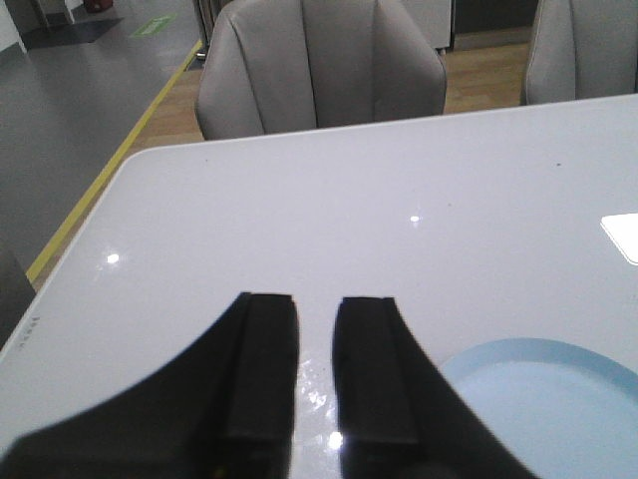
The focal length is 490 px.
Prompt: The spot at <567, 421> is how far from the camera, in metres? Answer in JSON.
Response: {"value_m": 0.357}

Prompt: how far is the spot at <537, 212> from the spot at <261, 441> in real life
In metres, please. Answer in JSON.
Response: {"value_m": 0.551}

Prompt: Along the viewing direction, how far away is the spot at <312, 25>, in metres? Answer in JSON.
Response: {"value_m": 1.014}

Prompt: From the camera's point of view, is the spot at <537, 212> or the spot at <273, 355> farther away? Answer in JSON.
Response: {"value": "spot at <537, 212>"}

